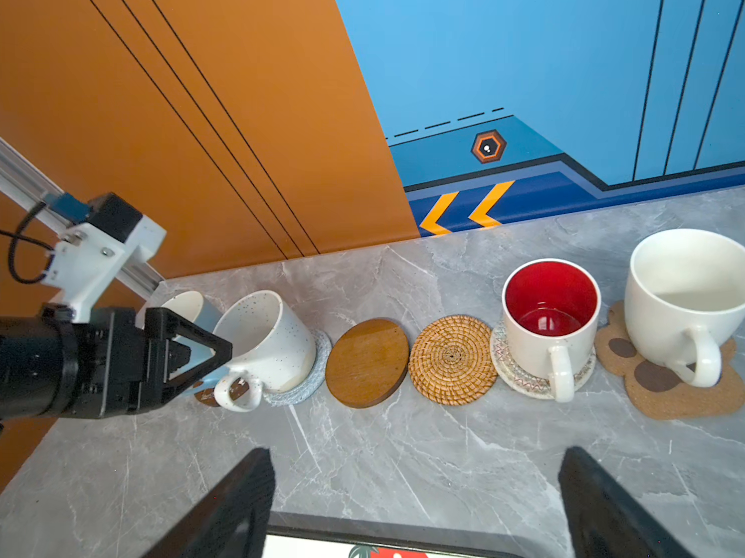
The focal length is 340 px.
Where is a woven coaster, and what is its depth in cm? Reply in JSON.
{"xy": [451, 364], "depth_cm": 38.4}
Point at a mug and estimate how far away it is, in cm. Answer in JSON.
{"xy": [697, 277], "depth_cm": 29.3}
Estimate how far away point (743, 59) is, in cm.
36.2
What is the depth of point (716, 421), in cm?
28.3
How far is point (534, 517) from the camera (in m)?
0.28
